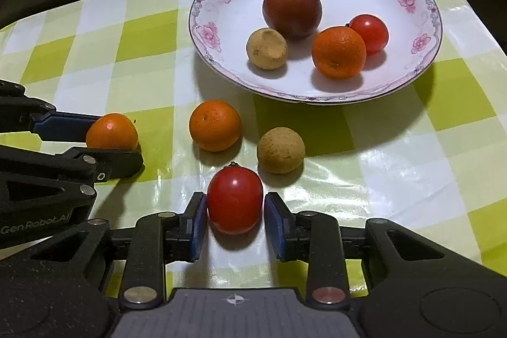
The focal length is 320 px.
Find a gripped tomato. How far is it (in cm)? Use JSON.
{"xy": [235, 201], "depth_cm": 13.5}
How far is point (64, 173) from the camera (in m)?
0.128
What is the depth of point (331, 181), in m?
0.171
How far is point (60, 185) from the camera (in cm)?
11.5
